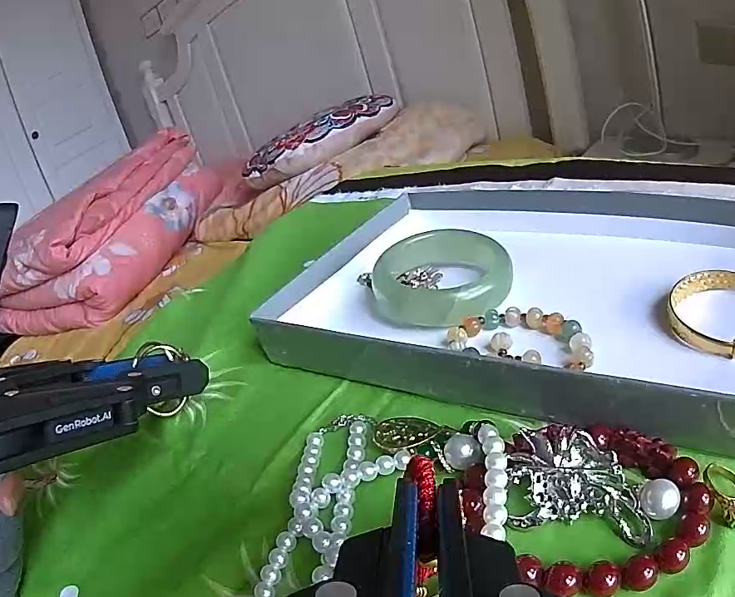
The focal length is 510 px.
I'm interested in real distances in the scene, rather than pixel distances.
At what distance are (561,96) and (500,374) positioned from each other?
3.206 feet

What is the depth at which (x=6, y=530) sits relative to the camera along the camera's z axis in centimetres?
17.8

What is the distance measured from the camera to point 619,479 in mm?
143

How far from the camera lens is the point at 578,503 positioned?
14.7 centimetres

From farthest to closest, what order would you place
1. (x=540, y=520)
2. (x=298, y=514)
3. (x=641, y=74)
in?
(x=641, y=74) → (x=298, y=514) → (x=540, y=520)

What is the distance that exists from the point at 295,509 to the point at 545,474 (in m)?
0.092

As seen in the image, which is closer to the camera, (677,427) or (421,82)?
(677,427)

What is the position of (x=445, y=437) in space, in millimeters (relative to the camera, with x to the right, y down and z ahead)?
(30, 55, 196)

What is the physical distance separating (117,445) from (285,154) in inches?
32.55

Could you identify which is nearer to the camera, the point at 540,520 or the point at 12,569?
the point at 540,520

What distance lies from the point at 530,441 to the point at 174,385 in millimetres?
177

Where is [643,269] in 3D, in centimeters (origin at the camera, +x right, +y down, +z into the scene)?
(15.3, -2.0, 25.7)

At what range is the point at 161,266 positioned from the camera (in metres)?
1.134

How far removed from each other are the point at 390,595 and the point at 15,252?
135.8 centimetres

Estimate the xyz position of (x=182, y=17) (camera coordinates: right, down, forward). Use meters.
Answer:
(-0.644, -0.971, 1.479)

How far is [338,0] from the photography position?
3.797 feet

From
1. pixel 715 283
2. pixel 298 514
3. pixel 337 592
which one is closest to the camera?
pixel 337 592

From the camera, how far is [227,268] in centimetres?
47.3

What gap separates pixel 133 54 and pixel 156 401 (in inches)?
83.06

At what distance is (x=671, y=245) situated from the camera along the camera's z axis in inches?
10.64

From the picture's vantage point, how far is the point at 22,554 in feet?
0.715

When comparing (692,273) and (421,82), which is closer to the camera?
(692,273)

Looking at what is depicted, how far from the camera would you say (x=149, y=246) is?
3.583ft
